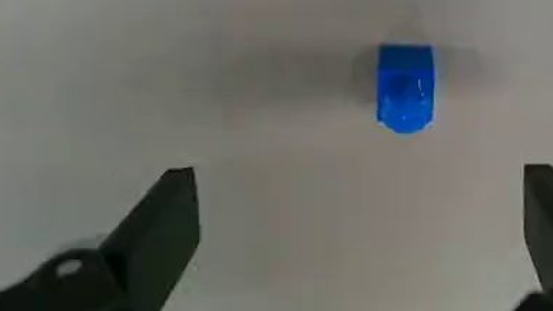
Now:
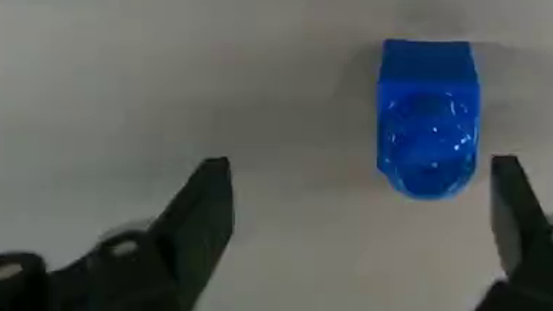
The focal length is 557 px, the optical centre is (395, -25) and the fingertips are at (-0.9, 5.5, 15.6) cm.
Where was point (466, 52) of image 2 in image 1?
[427, 55]
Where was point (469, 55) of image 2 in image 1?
[431, 56]
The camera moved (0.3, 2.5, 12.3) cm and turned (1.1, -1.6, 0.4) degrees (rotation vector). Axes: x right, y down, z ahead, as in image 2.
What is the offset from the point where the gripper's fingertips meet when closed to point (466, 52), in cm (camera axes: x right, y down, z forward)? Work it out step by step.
Match in image 1: (427, 55)
Lens distortion: small
Without the rotation = (427, 55) rotated by (-1.1, 1.6, -0.4) degrees = (443, 66)
Parallax in x = 443 - 466 = -23 px
Pixels from centre = 443 - 395 = 48 px
Depth = (focal length * move right - pixels from centre * move ahead) / parallax = (557 * 0.3 - 48 * 12.3) / (-23) = (167.1 - 590.4) / (-23) = -423.3 / (-23) = 18.4 cm
Right of the camera = (x - centre x) * depth / focal length = (466 - 395) * 18.4 / 557 = 2.3 cm
Down from the camera = (y - centre y) * depth / focal length = (52 - (-25)) * 18.4 / 557 = 2.5 cm
From the fingertips = (right, down, depth) - fingertips = (2.3, 2.5, 18.4) - (-0.9, 5.5, 15.6) = (3.2, -3.0, 2.8) cm
Between the fingers? no
